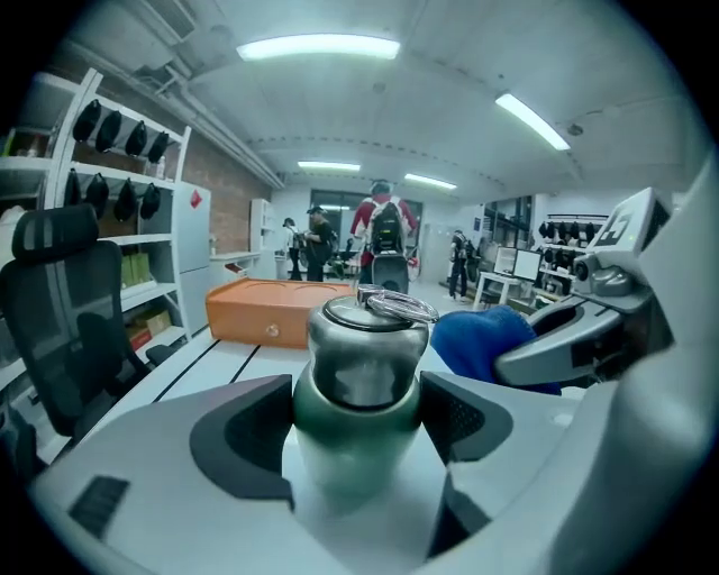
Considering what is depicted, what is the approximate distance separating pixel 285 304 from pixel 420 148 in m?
3.73

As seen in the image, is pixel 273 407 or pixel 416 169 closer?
pixel 273 407

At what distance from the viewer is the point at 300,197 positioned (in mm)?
4435

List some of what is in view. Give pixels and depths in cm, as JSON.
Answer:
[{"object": "bottle", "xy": [358, 393], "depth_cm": 5.6}]

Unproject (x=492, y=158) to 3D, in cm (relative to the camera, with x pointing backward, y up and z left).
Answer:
(-216.1, 241.2, -247.0)

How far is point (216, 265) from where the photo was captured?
1864 millimetres

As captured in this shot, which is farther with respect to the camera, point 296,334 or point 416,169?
point 416,169

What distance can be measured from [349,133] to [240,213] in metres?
2.62

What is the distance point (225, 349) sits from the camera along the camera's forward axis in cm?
22.2

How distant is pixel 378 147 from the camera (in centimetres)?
272.6

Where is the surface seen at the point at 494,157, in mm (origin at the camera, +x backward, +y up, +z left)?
(-2108, 2403, -2480)

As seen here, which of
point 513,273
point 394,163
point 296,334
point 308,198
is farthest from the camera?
point 308,198

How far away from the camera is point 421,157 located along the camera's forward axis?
9.341 ft

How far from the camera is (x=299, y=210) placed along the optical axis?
4.53m

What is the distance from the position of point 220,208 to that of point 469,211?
6574 millimetres

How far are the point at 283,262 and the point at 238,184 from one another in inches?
78.27

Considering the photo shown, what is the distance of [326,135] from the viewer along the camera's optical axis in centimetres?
239.1

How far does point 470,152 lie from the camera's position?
2219mm
